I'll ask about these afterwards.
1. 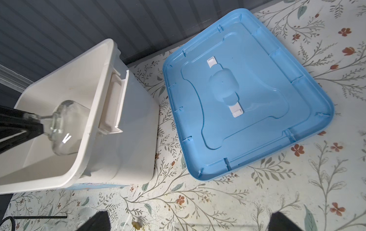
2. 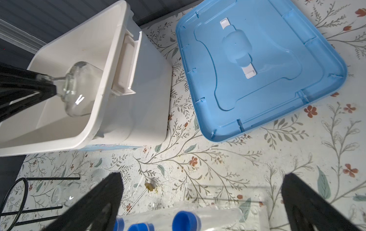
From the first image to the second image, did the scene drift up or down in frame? up
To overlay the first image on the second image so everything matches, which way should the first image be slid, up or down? up
